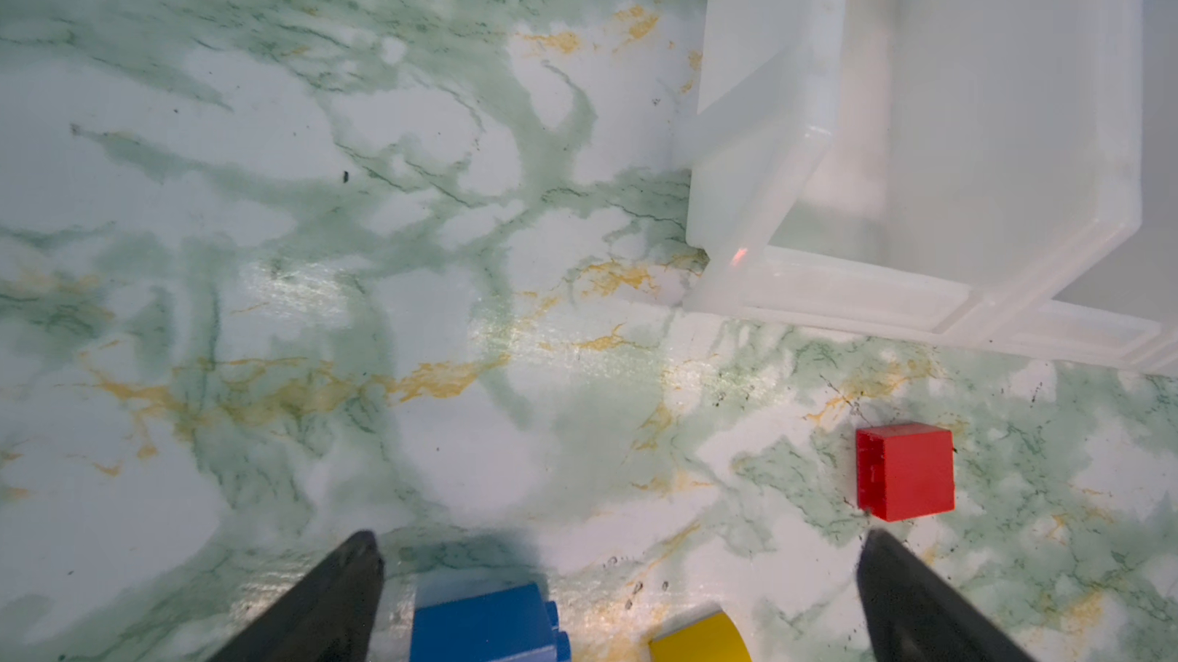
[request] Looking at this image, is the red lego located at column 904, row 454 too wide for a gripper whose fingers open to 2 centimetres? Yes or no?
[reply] yes
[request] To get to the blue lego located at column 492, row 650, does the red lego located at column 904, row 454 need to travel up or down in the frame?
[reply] down
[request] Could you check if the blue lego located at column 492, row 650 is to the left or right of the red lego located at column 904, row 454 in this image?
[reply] left
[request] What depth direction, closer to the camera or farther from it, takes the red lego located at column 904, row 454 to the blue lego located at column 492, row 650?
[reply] closer
